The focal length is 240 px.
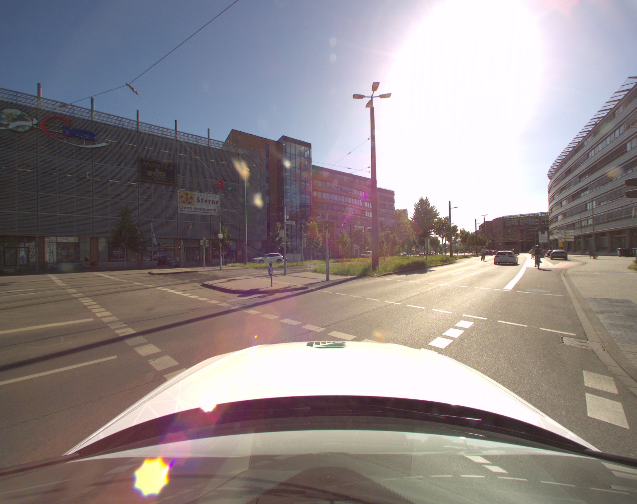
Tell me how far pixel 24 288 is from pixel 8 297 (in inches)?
167

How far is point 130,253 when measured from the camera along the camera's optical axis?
38.4m

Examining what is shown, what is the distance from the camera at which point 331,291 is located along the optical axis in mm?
9070

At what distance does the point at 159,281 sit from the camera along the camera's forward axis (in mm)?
13415

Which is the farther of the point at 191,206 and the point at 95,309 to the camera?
the point at 191,206

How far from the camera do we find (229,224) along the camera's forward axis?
46623 mm

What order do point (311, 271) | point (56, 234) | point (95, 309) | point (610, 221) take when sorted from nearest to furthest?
point (95, 309) < point (311, 271) < point (56, 234) < point (610, 221)

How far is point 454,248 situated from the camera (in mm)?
42777

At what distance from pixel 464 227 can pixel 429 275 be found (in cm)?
4466

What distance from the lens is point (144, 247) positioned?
39.4 meters

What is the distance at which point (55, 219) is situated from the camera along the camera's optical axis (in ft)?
109

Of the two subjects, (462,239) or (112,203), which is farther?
(462,239)

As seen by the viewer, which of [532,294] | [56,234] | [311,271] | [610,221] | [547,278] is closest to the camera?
[532,294]

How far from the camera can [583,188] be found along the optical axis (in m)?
50.1

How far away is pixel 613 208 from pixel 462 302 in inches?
2205

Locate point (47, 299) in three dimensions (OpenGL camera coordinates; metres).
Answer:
(-9.40, -1.65, -8.12)

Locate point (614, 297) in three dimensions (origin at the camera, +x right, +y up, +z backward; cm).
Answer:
(887, -141, -726)

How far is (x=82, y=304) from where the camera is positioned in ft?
22.9

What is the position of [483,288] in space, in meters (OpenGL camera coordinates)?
(6.44, -1.49, -9.60)

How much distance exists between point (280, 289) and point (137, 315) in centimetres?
447

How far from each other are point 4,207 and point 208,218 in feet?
78.8

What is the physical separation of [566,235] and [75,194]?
290ft

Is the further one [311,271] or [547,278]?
[311,271]
